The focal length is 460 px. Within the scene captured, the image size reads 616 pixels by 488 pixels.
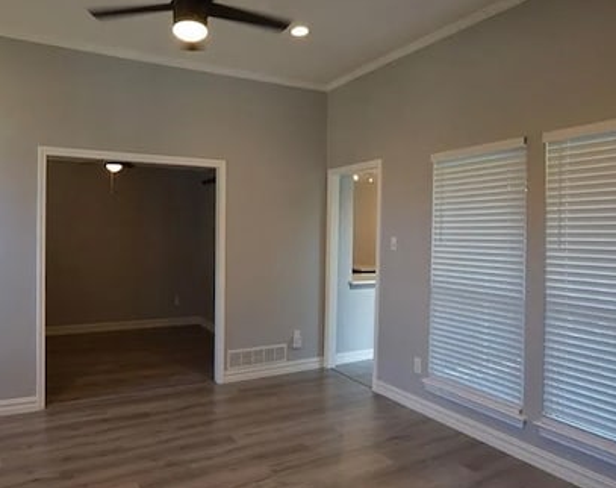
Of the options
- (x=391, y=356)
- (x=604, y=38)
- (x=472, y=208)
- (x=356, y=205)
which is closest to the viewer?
(x=604, y=38)

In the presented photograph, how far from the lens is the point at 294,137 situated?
16.0 feet

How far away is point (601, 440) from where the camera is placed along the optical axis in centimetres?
292

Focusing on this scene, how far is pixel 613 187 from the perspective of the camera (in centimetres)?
288

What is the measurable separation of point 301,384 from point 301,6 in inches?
131

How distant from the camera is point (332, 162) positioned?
5.01 m

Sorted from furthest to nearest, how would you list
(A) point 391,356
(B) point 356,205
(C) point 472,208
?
(B) point 356,205 > (A) point 391,356 > (C) point 472,208

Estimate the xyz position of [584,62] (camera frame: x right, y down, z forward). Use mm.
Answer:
(1628, -1092, 3009)

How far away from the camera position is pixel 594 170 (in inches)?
117

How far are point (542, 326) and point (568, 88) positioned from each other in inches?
58.9

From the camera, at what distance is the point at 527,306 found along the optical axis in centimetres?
328

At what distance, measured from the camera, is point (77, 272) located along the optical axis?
6440mm

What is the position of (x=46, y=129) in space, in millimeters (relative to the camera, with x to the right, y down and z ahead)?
(-2195, -958, 3524)

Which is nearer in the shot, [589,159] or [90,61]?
[589,159]

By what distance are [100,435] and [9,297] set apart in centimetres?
134

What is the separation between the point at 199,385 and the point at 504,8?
13.0ft

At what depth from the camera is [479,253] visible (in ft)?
11.8

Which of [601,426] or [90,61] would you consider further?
[90,61]

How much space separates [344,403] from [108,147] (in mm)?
3061

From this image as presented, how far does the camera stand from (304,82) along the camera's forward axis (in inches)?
192

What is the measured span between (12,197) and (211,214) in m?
3.76

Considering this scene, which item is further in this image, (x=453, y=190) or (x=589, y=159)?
(x=453, y=190)

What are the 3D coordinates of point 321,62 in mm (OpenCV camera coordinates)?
(100, -1709, 4344)
